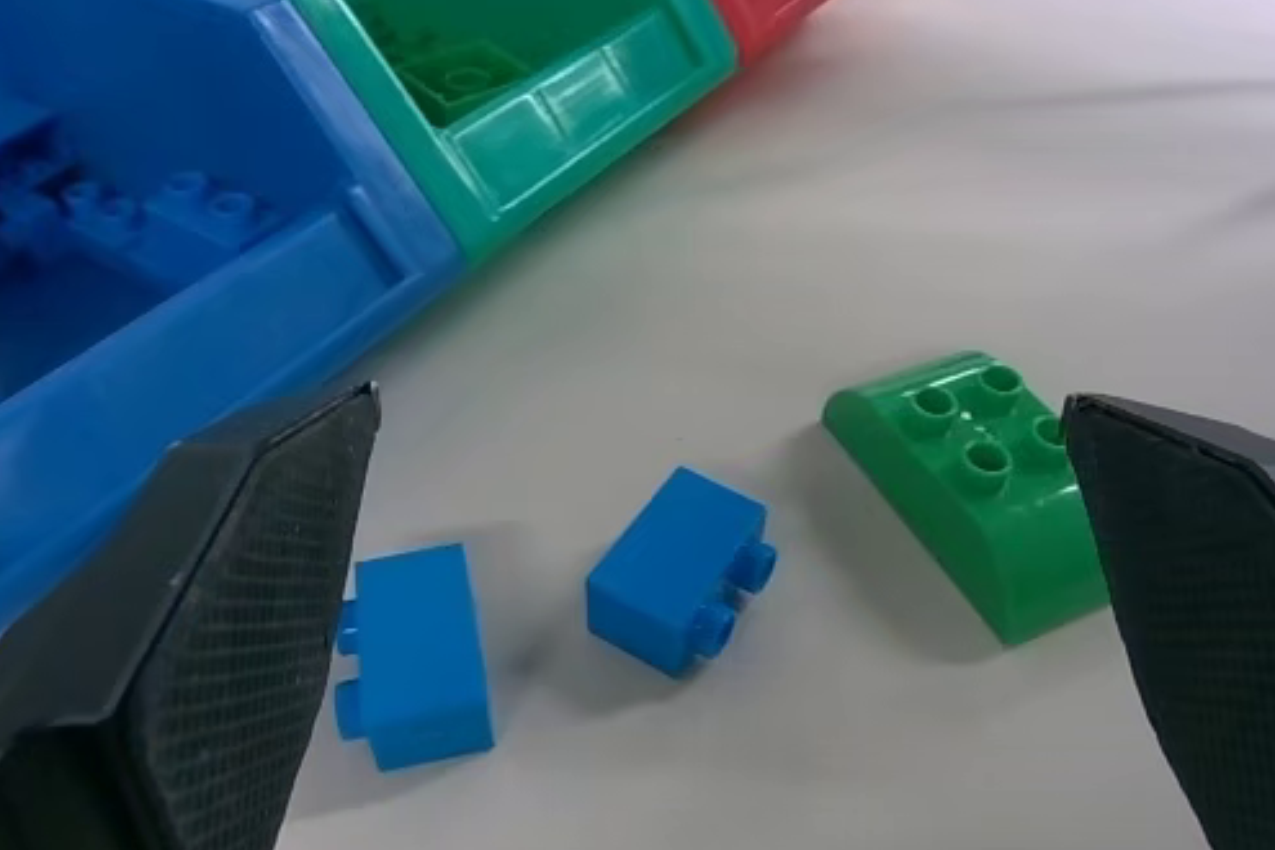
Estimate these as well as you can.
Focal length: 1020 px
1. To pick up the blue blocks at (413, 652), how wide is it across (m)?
about 0.020 m
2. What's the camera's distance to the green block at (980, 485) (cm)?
about 18.6 cm
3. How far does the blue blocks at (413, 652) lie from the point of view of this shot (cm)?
about 16.3 cm
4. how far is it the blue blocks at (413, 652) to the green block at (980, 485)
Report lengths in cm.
about 10.4 cm
